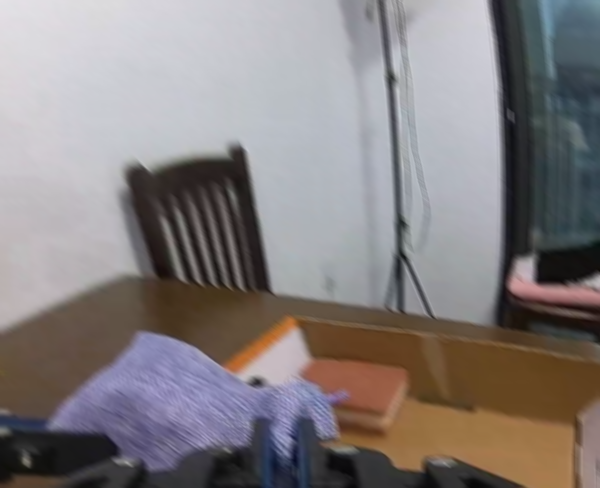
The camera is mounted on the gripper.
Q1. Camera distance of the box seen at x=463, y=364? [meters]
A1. 0.387

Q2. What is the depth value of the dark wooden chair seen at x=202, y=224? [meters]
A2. 1.096

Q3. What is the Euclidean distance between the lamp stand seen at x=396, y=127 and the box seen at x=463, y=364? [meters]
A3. 1.391

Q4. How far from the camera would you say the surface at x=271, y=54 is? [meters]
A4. 1.366

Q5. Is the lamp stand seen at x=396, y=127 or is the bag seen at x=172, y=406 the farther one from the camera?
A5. lamp stand

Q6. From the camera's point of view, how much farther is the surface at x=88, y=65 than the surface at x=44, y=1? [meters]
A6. 0.118

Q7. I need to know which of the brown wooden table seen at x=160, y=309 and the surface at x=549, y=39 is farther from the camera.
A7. surface at x=549, y=39

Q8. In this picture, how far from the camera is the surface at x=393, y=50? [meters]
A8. 1.655

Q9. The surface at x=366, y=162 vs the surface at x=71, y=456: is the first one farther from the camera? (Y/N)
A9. Y

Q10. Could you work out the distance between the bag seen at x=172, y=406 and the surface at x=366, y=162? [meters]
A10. 1.876

